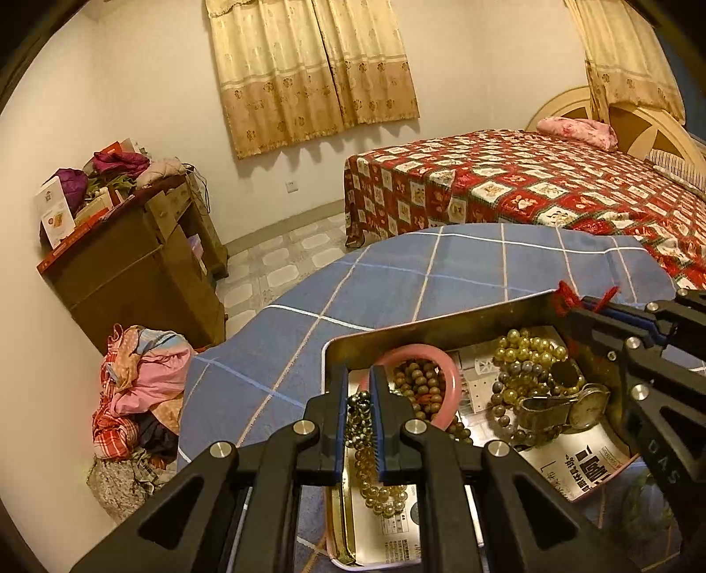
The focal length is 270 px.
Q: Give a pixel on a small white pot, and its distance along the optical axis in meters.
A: Not found.
Q: Where in the image do you see a blue checked cloth, and how far from the camera (in meters)?
A: 397,273, 0.304 meters
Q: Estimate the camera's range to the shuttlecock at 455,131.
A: No shuttlecock in view.
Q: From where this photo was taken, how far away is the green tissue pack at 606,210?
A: Not found.
Q: At which pixel can you see a wristwatch, and how far away, in meters?
A: 569,403, 0.127 meters
Q: Work out how far the surface at 186,246 is from the camera's viewpoint.
A: 1.028 meters.
